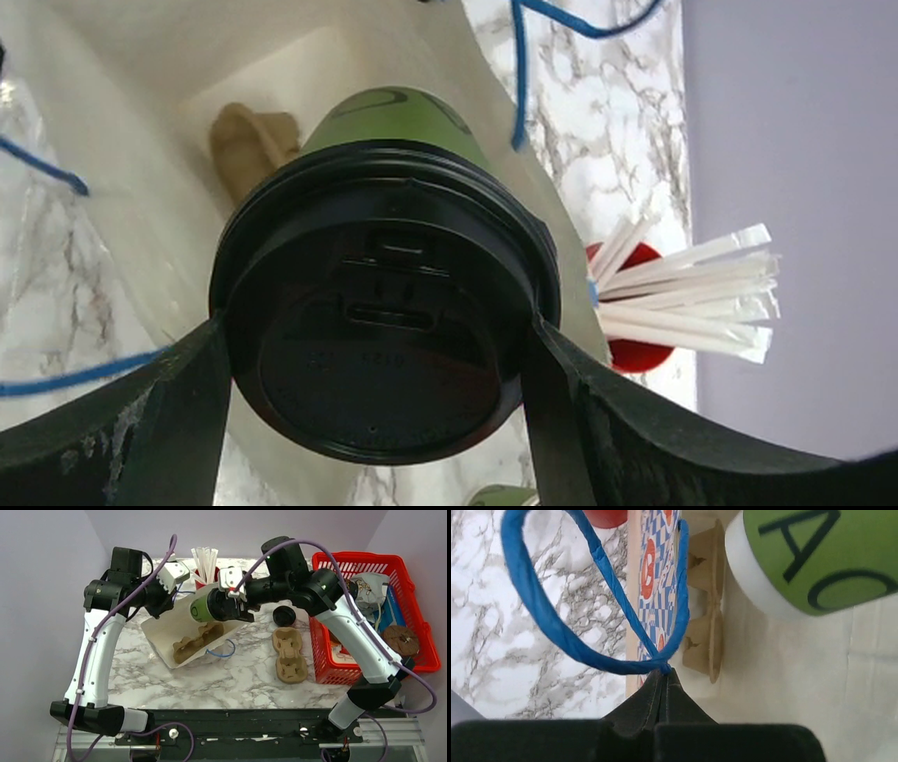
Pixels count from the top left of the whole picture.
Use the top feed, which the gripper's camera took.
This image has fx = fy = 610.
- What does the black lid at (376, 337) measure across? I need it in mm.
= 75
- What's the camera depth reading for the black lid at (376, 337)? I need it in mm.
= 140
